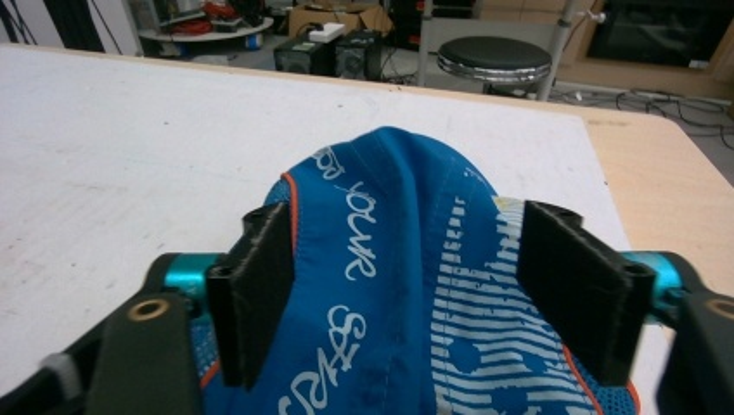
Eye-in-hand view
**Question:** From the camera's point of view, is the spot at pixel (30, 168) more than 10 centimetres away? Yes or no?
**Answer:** Yes

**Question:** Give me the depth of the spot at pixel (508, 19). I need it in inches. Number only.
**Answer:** 85.0

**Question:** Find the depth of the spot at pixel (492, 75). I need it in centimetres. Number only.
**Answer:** 101.2

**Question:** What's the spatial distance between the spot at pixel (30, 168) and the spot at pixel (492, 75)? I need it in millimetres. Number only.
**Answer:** 995

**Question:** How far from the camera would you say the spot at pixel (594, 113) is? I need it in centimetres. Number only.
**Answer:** 42.3

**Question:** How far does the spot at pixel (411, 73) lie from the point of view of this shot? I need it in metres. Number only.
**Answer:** 2.421

